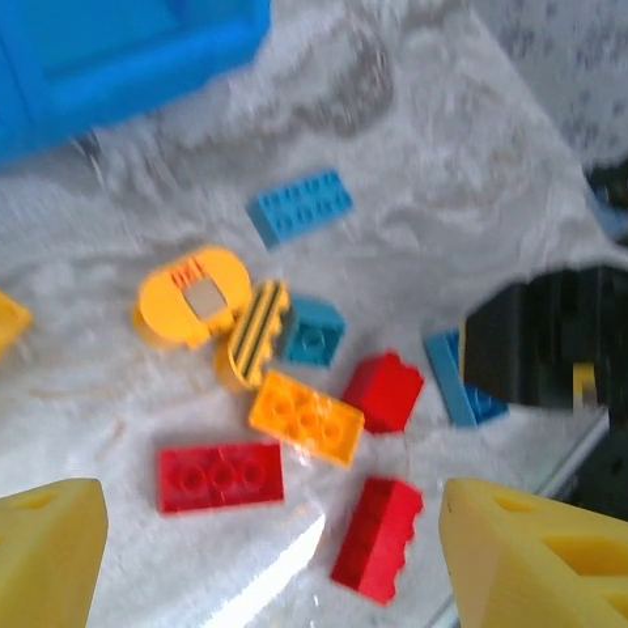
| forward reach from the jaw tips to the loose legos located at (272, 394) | 0.167 meters. |
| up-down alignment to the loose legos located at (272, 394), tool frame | 0.089 meters down. |
